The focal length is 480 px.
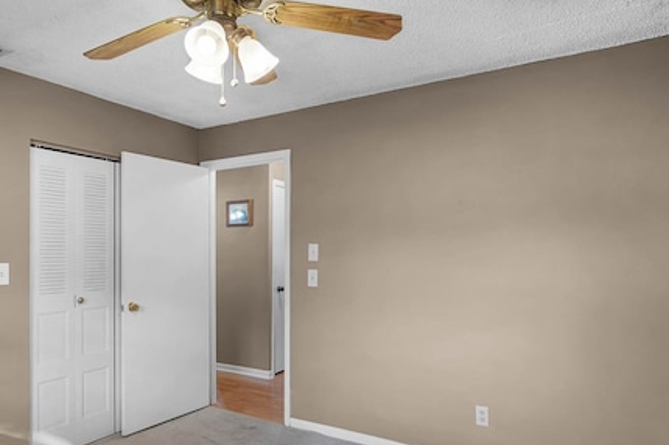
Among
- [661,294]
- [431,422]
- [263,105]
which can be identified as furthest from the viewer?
[263,105]

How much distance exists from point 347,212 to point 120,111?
5.91ft

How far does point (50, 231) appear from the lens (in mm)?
2911

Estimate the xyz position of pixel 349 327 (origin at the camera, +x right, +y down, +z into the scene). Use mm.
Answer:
(95, 738, 3296)

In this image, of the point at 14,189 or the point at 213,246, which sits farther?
the point at 213,246

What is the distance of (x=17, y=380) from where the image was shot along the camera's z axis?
8.66ft

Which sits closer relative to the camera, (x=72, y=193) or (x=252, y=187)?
(x=72, y=193)

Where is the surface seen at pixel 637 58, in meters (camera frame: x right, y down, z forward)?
(1.52, -0.82, 2.61)

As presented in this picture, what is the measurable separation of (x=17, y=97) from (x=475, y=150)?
2753mm

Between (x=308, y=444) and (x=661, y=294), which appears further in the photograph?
(x=308, y=444)

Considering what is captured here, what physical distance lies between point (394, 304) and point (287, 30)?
1776 millimetres

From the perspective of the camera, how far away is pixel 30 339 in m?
2.73

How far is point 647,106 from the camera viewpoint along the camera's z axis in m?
2.57

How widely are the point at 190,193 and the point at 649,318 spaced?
3171mm

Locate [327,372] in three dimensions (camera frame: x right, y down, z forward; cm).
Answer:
(-6, 108, 336)

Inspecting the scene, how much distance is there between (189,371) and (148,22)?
262cm

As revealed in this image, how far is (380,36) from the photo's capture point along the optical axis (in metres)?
1.75

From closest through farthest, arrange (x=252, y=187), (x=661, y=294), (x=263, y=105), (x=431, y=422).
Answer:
(x=661, y=294) < (x=431, y=422) < (x=263, y=105) < (x=252, y=187)

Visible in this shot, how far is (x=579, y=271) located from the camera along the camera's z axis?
265cm

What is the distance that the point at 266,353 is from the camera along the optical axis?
4.82 metres

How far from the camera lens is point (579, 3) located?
2228 millimetres

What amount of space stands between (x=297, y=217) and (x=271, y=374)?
206 centimetres

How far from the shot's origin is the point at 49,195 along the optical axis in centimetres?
292
